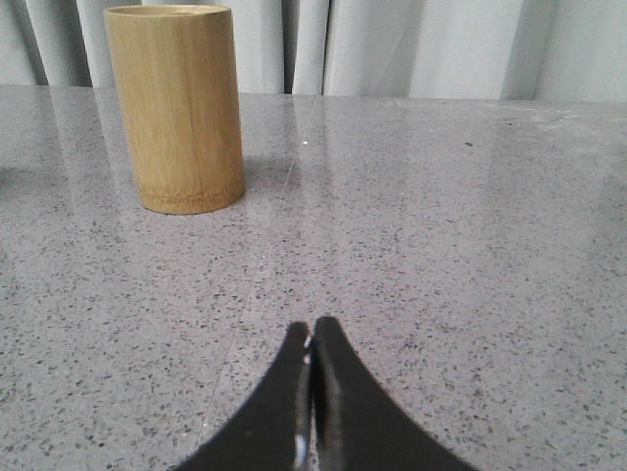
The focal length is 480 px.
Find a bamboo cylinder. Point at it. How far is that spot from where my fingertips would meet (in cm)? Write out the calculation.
Where the fingertips would meet: at (322, 356), depth ≈ 11.7 cm
Bamboo cylinder: at (175, 109), depth ≈ 29.7 cm
Ahead = object depth − fingertip depth = 29.7 − 11.7 = 18.0 cm
Right of the fingertips ≈ -8.5 cm
Down from the fingertips ≈ -10.2 cm
Total distance = √(ahead² + right² + down²) = √(18.0² + (-8.5)² + (-10.2)²) = 22.4 cm
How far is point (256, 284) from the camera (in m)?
0.26
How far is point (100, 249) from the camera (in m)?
0.29
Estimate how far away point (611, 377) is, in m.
0.21
